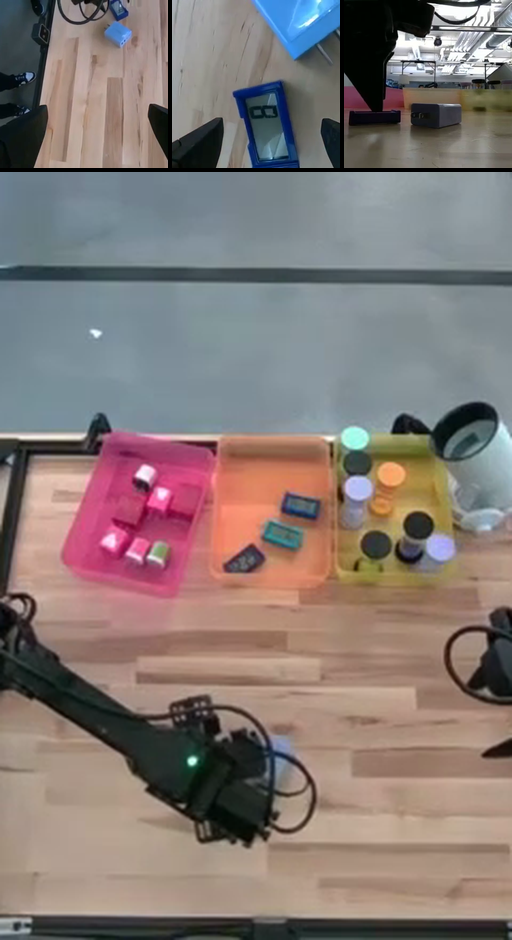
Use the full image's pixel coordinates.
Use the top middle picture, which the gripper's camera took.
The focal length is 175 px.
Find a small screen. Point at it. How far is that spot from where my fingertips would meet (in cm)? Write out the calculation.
Where the fingertips would meet: at (271, 128), depth ≈ 11.0 cm
Small screen: at (267, 126), depth ≈ 12.4 cm
Ahead = object depth − fingertip depth = 12.4 − 11.0 = 1.4 cm
Right of the fingertips ≈ -0.1 cm
Down from the fingertips ≈ 0.1 cm
Total distance = √(ahead² + right² + down²) = √(1.4² + (-0.1)² + 0.1²) = 1.4 cm
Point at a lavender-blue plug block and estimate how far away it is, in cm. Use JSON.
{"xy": [308, 24], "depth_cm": 9.4}
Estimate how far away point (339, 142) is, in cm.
8.6
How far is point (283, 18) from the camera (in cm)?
9.7
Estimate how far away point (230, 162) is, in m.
0.148
